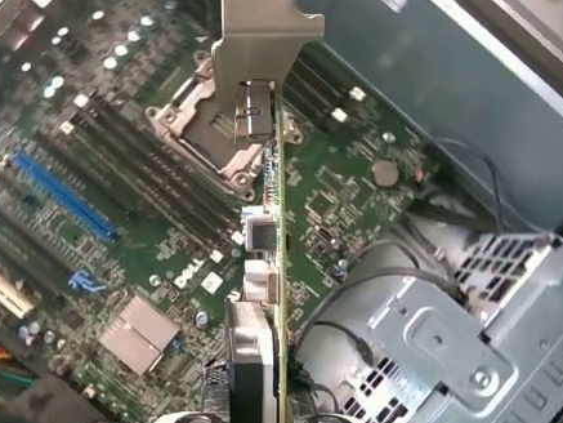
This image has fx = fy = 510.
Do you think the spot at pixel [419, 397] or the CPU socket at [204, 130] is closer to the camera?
the spot at pixel [419, 397]
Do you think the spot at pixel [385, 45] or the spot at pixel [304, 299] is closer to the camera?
the spot at pixel [385, 45]
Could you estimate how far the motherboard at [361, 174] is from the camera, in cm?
38.9 cm
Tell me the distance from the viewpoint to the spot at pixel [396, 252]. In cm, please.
40.0 cm
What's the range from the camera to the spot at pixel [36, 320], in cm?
35.3 cm
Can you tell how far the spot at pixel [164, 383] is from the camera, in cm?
36.4 cm
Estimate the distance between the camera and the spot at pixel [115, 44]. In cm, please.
37.0 cm
